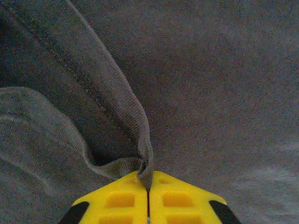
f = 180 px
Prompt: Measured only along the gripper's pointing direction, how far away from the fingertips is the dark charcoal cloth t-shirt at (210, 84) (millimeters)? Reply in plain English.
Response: The remaining forward travel before the fingers are even with the dark charcoal cloth t-shirt at (210, 84) is 27 millimeters.

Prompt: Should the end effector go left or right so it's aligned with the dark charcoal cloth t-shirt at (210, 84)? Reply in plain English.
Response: Compared with the jaws, the dark charcoal cloth t-shirt at (210, 84) is off to the right.

